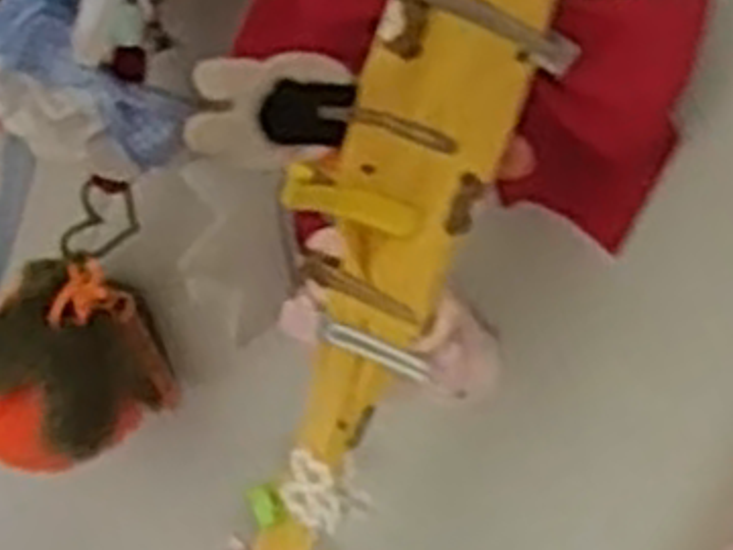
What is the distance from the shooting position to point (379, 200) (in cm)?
39.0

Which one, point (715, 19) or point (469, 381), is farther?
point (469, 381)

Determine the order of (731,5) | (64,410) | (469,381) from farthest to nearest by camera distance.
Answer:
(64,410), (469,381), (731,5)

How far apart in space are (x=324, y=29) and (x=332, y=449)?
133 mm

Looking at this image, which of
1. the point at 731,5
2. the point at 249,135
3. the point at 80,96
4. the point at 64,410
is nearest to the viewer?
the point at 731,5

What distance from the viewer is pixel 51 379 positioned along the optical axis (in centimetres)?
53.6

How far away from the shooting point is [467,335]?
0.42 meters

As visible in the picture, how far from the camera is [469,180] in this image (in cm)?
37.8

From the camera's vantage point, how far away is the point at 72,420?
0.53m

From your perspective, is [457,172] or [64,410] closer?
[457,172]

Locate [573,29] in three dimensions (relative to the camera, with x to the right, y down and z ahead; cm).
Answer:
(4.5, -5.5, 35.3)

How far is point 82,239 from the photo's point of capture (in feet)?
1.71

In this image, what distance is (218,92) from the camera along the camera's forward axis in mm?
371

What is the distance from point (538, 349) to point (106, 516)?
1.01 m

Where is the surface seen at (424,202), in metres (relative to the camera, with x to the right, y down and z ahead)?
(0.014, -0.018, 0.387)

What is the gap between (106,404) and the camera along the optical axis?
21.05 inches

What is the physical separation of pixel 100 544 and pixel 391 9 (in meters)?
1.12

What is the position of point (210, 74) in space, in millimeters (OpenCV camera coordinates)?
(-37, -48, 368)

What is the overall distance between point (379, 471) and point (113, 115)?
0.15 metres

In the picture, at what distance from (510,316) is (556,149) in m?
0.08

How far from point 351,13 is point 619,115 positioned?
0.07 metres

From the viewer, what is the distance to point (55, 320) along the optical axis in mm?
536

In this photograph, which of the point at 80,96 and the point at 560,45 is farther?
the point at 80,96
